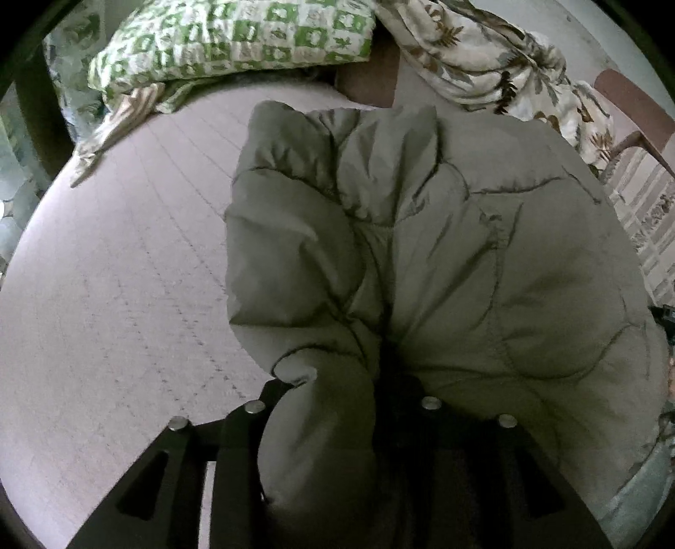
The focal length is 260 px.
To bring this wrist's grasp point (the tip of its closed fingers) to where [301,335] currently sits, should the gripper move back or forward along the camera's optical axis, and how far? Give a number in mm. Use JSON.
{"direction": "back", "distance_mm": 50}

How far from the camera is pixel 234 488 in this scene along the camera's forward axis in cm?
4.2

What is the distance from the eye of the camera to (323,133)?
0.117 m

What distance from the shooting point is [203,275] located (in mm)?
162

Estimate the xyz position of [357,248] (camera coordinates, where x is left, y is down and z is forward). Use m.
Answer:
(-0.009, -0.016, 0.103)

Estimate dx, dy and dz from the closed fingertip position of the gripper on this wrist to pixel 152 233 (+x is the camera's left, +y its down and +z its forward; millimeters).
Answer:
(153, -80, 44)

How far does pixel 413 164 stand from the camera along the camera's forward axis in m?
0.113

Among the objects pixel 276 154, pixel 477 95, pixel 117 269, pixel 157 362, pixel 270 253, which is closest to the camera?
pixel 270 253

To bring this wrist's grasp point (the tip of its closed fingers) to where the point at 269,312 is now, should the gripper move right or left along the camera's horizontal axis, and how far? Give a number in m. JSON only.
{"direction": "left", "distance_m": 0.021}

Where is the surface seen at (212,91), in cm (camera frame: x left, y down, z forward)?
(21.1, -33.6, 30.9)

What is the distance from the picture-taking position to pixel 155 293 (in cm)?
15.0

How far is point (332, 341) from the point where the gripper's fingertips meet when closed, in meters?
0.050

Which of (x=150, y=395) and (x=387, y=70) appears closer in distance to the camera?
(x=150, y=395)

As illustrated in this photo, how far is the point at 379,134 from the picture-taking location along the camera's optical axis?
113 millimetres

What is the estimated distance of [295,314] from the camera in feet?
0.264

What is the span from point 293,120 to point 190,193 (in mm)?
141

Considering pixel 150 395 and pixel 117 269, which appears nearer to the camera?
pixel 150 395

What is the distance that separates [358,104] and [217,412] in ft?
1.540

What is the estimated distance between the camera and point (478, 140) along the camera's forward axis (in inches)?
4.26

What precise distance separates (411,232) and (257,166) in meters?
0.075

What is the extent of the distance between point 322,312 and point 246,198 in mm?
51

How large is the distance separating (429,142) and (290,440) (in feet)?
0.457

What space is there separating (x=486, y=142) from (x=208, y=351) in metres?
0.199

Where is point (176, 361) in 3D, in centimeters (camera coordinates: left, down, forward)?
(9.7, 4.5, 13.1)

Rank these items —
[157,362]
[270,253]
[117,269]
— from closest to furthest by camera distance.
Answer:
1. [270,253]
2. [157,362]
3. [117,269]

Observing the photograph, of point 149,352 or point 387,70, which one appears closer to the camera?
point 149,352

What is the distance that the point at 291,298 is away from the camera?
0.262ft
